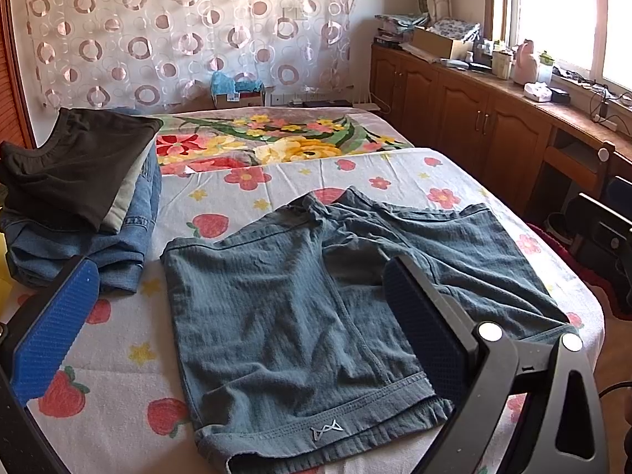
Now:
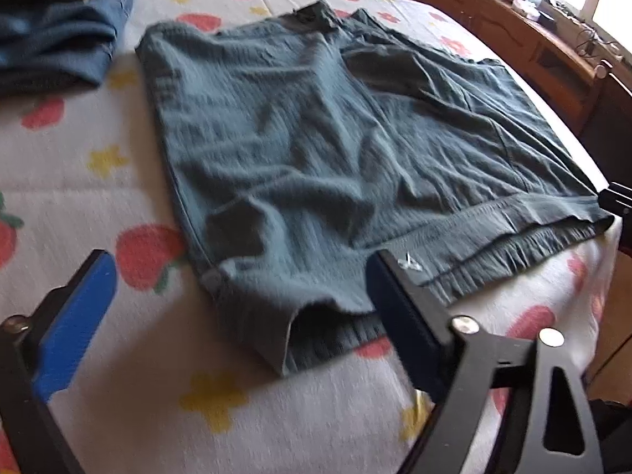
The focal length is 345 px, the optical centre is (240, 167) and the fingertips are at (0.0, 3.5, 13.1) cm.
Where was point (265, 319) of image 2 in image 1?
[217, 459]
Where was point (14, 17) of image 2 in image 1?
[67, 245]
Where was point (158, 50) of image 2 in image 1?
[174, 267]
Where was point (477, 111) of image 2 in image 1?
[441, 280]
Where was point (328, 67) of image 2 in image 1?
[306, 269]
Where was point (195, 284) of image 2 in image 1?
[192, 434]
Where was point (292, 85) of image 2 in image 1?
[272, 294]
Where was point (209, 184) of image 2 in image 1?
[205, 375]
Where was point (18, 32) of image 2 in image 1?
[71, 256]
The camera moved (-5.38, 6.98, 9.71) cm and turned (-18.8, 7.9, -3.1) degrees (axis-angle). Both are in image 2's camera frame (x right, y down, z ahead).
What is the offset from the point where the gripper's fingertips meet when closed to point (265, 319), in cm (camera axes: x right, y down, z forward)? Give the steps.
Same point in image 1: (217, 459)
Lens distortion: too large to triangulate
Estimated depth ~ 10.3 cm
Right of the camera ~ 0.8 cm
Down from the camera ~ 4.9 cm
From the fingertips = (right, down, depth) - fingertips = (0.8, 4.9, 10.3) - (0.0, 3.5, 13.1) = (0.8, 1.4, -2.8) cm
Would the fingertips close on that exact spot? maybe
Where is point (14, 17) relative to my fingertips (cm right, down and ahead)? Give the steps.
Same point in image 1: (67, 245)
Lens distortion: too large to triangulate
Estimated depth ~ 17.3 cm
Right of the camera ~ -14.7 cm
Down from the camera ~ -9.8 cm
From the fingertips = (right, down, depth) - fingertips = (-14.7, -9.8, 17.3) - (0.0, 3.5, 13.1) = (-14.7, -13.3, 4.2) cm
Would the fingertips close on that exact spot? no
